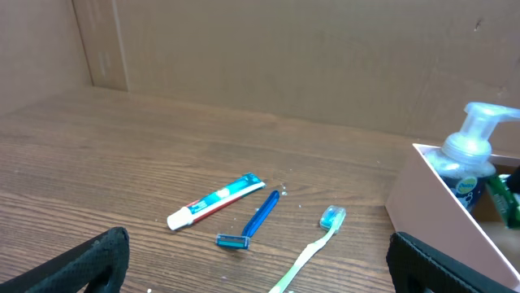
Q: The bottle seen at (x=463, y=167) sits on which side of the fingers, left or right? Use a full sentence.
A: To bring the tool in line with the bottle seen at (x=463, y=167), nudge it right.
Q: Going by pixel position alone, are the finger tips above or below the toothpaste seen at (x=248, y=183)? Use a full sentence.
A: The finger tips appear below the toothpaste seen at (x=248, y=183) in the image.
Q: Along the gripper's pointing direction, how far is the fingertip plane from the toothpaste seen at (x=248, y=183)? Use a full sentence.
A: Along where the gripper points, the separation between its tips and the toothpaste is 242 mm.
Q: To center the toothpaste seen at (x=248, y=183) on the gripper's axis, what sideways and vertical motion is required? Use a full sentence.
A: The alignment correction needed for the toothpaste seen at (x=248, y=183) in the gripper's frame is 19 mm to the left and 137 mm down.
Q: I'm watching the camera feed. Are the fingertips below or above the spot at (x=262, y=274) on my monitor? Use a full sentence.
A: The fingertips appear above the spot at (x=262, y=274) in the camera image.
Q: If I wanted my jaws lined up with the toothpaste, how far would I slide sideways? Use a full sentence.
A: The left/right displacement of the toothpaste relative to the tool tip is 19 mm to the left.
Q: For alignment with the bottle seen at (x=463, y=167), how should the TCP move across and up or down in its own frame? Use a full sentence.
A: In the end effector's frame, pointing the fingers straight at the bottle seen at (x=463, y=167) calls for a shift of 220 mm to the right and 72 mm down.
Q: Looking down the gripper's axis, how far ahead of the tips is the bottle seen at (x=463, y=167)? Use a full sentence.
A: To be level with the bottle seen at (x=463, y=167), the gripper must still advance 175 mm.
